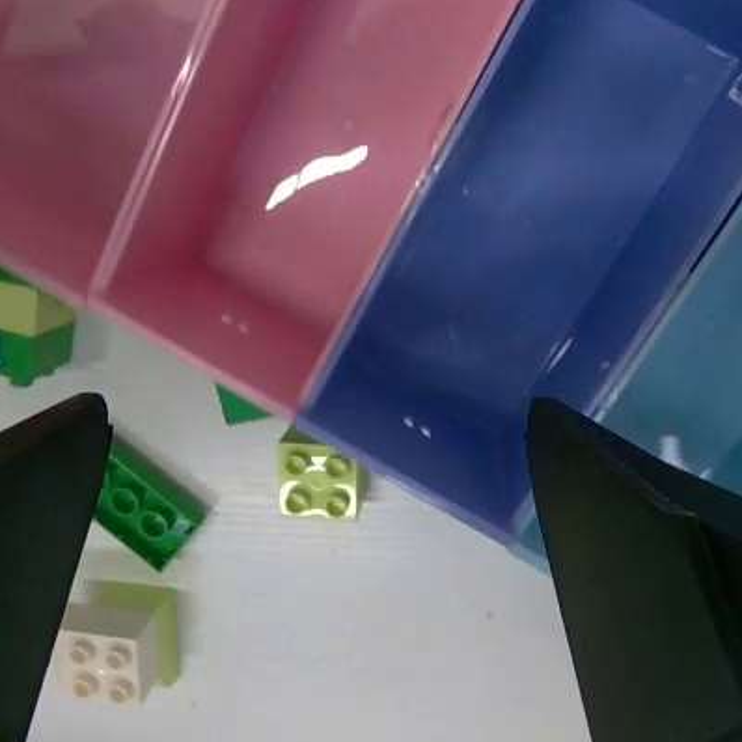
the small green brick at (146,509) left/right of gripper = left
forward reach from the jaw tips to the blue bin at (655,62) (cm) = 14.5
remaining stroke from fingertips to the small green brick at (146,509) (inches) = 2.3
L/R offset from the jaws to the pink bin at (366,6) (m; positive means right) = 0.013
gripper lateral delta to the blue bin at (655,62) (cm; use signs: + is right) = 11.1
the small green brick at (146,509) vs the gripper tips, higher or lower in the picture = lower
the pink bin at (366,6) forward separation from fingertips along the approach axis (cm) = 17.1
